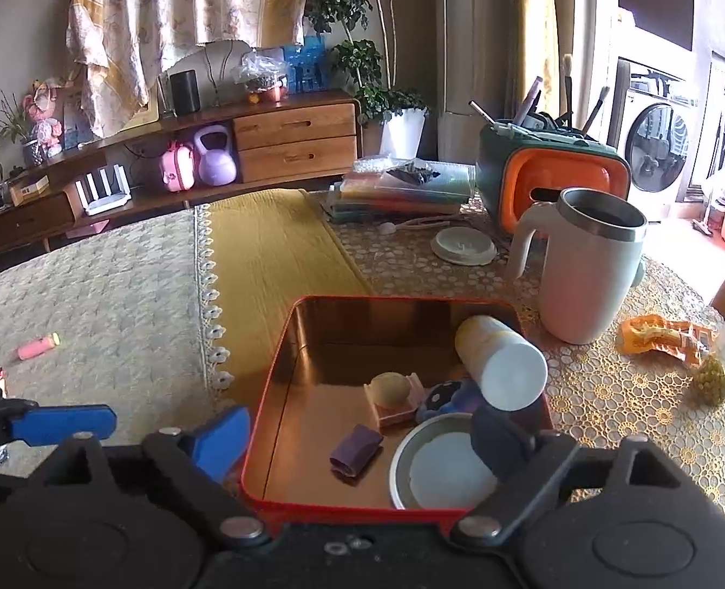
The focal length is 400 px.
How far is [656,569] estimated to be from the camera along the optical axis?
3.6 centimetres

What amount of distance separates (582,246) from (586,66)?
1.49 metres

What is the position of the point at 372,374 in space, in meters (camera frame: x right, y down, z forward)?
(0.009, 0.067, 0.334)

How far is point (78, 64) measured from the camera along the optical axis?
1.27m

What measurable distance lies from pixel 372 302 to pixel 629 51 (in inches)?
71.35

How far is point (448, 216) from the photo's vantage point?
0.57 m

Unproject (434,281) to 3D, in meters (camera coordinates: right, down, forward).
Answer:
(0.081, -0.015, 0.454)

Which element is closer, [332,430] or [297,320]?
[332,430]

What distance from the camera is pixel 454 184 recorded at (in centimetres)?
55.3

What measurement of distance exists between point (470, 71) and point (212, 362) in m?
1.60

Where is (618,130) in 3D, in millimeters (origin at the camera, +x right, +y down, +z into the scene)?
(1129, -746, 1419)

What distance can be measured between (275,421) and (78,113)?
80.71 inches

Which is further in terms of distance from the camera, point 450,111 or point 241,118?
point 450,111

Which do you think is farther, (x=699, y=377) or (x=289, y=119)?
(x=289, y=119)

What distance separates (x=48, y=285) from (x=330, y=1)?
1477 mm

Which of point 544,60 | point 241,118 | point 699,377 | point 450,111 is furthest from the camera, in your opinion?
point 450,111

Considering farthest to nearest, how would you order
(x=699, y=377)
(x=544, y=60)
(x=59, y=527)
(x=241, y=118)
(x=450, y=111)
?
(x=450, y=111) → (x=241, y=118) → (x=544, y=60) → (x=699, y=377) → (x=59, y=527)

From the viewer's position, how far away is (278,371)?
27.9 cm

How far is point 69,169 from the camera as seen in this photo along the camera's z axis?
4.853 feet

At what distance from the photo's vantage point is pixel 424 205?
555 millimetres

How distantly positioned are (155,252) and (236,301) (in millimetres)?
210

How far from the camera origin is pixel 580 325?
13.44 inches

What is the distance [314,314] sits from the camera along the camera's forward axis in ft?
1.10
